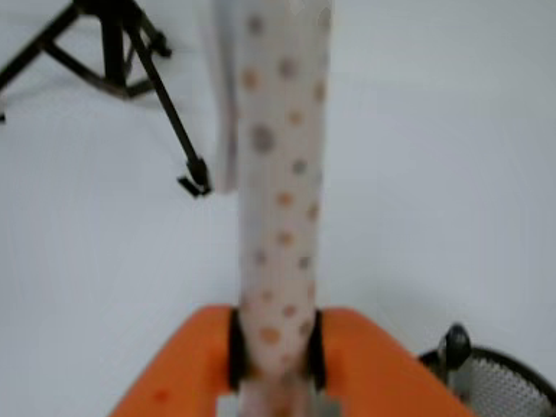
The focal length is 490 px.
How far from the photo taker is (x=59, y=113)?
383 mm

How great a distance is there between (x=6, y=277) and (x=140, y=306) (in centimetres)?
7.7

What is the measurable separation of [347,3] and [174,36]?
0.526 feet

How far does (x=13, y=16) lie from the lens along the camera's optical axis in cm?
43.4

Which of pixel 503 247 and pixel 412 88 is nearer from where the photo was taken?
pixel 503 247

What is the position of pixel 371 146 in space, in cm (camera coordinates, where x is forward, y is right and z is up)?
(42.6, 8.2, 5.5)

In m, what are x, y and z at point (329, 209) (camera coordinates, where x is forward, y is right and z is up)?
(0.371, 0.040, -0.001)

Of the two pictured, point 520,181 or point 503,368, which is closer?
point 503,368

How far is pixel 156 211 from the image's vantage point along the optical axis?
0.341 metres

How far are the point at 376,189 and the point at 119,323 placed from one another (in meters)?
0.217

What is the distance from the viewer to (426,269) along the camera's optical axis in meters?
0.355

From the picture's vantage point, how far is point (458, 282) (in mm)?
355

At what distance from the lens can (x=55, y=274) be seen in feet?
0.975

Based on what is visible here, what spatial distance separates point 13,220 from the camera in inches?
12.46

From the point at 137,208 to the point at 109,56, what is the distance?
111 millimetres

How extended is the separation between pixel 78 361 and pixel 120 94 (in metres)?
0.196

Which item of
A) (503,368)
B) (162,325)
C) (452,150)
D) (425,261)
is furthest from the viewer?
(452,150)

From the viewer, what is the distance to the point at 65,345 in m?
0.272

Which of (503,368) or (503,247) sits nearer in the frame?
(503,368)

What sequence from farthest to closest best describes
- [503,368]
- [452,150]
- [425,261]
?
[452,150]
[425,261]
[503,368]

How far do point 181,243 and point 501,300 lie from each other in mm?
231

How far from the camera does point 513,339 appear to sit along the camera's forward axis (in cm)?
33.1

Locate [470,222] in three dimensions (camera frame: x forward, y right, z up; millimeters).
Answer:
(394, 156, -12)
